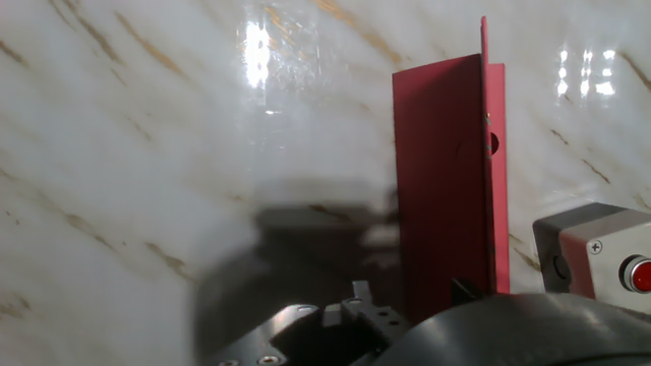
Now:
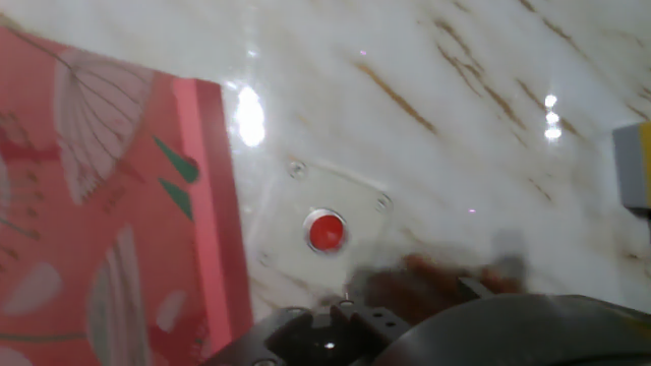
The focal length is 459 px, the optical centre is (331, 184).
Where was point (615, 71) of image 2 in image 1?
out of view
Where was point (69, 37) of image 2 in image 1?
[377, 15]
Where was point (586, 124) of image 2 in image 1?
out of view
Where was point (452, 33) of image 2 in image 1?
out of view
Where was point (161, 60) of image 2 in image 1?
[453, 40]
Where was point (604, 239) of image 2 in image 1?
out of view
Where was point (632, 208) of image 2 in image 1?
out of view
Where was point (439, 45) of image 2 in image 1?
out of view
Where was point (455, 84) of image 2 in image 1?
out of view
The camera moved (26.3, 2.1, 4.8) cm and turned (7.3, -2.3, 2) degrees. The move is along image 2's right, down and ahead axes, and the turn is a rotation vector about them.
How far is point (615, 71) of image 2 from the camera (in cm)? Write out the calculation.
Same point in image 1: out of view, so can't triangulate
Depth ~ 40.9 cm
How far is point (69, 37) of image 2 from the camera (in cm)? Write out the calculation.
Same point in image 1: (377, 15)
Lens distortion: small
Without the rotation = (377, 15) rotated by (-7.3, 2.3, -2) degrees = (389, 76)
Disparity in x = 389 - 69 = 320 px
Pixels from centre = 389 - 331 = 58 px
Depth = (focal length * move right - pixels from centre * move ahead) / disparity = (459 * 26.3 - 58 * 4.8) / 320 = (12071.7 - 278.4) / 320 = 11793.3 / 320 = 36.9 cm
